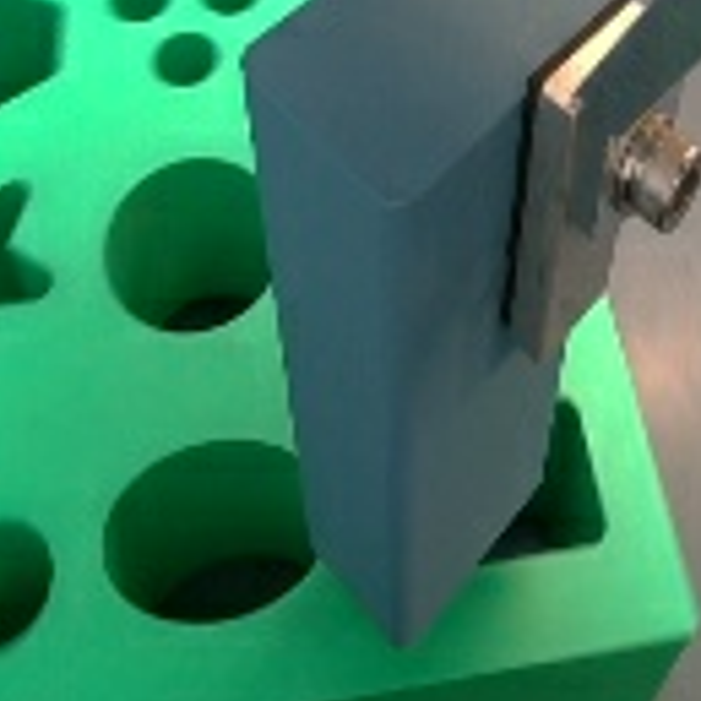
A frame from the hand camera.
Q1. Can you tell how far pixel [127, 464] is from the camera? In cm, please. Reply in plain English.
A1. It's about 22.1 centimetres away.

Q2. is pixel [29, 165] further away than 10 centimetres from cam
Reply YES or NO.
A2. YES

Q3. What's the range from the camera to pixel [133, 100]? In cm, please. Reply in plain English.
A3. Roughly 28.4 centimetres from the viewpoint.

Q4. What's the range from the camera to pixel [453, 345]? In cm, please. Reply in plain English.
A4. The depth is 12.7 centimetres.

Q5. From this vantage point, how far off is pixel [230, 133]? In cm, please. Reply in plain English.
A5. Somewhere near 27.6 centimetres.

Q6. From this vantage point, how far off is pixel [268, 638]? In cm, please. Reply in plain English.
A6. About 19.9 centimetres.

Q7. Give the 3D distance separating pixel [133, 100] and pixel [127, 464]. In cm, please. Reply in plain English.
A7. Looks like 10.4 centimetres.

